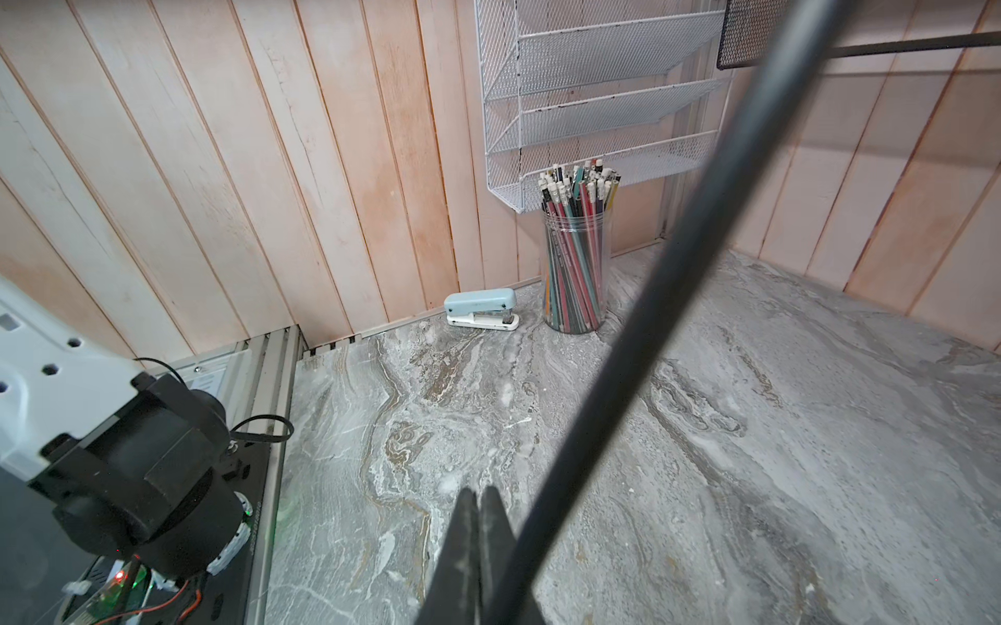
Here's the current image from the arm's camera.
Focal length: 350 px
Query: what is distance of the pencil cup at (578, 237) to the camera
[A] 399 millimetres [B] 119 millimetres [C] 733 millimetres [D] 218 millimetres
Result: A
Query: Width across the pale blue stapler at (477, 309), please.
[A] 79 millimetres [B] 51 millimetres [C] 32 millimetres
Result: B
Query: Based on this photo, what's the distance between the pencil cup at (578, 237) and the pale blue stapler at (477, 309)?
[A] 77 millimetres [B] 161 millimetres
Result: B
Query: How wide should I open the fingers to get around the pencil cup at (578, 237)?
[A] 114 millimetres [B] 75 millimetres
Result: B
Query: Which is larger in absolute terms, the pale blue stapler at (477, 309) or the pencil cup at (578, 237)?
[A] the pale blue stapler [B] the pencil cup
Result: B
